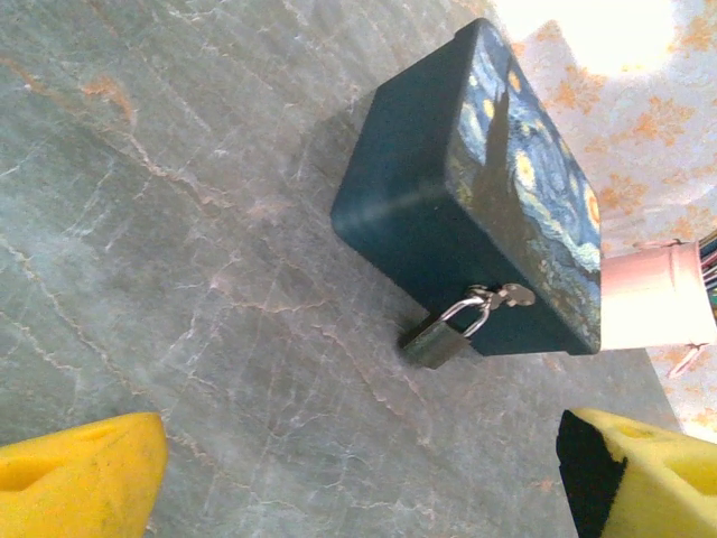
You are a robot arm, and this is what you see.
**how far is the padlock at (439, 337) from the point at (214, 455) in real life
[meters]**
Just about 0.129 meters.

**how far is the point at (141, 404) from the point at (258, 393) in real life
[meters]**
Just about 0.047 meters.

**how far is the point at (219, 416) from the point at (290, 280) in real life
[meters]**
Just about 0.067 meters.

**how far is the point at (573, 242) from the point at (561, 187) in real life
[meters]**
Just about 0.035 meters.

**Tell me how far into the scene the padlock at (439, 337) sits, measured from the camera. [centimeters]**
It's roughly 24.0 centimeters from the lens.

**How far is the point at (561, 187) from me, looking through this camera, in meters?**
Roughly 0.270 meters from the viewpoint.

